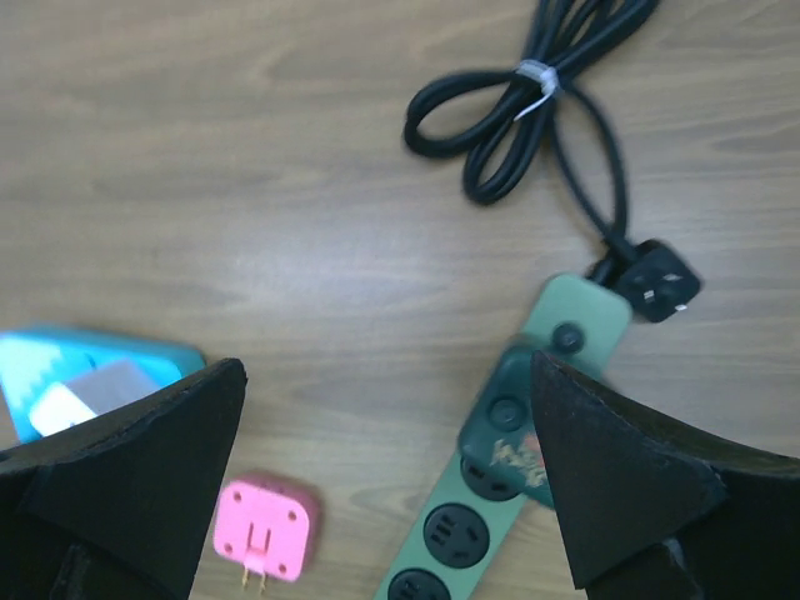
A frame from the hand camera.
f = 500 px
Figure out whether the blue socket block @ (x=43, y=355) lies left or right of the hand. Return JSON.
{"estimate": "left"}
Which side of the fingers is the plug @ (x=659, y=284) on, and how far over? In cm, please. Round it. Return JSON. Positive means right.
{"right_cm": 13}
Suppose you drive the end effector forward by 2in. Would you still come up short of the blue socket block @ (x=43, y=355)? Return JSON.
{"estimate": true}
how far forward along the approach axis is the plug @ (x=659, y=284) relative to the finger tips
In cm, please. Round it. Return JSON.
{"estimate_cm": 8}
